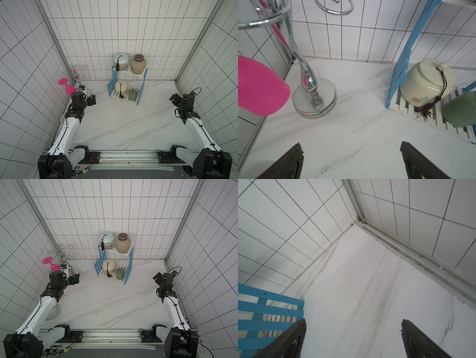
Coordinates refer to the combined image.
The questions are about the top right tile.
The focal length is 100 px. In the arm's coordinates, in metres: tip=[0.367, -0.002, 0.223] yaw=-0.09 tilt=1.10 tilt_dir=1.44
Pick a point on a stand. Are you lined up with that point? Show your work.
Stand: pixel (325, 96)
Going straight down, the gripper lands at: (341, 159)
Gap right in the image ≈ -0.063 m
Gap up in the image ≈ 0.168 m
Image right, in the arm's axes = (cos(yaw), sin(yaw)) = (cos(-0.09), sin(-0.09)) = (0.996, -0.090)
Image up, in the arm's axes = (-sin(yaw), cos(yaw)) = (0.090, 0.996)
Move = gap right × image right + gap up × image up = -0.063 × (0.996, -0.090) + 0.168 × (0.090, 0.996) = (-0.048, 0.173) m
New position = tip + move = (0.367, -0.002) + (-0.048, 0.173) = (0.319, 0.171) m
Distance to move = √((-0.048)² + 0.173²) = 0.180 m
Lined up (within 0.02 m)? 0.180 ≥ 0.02, so no
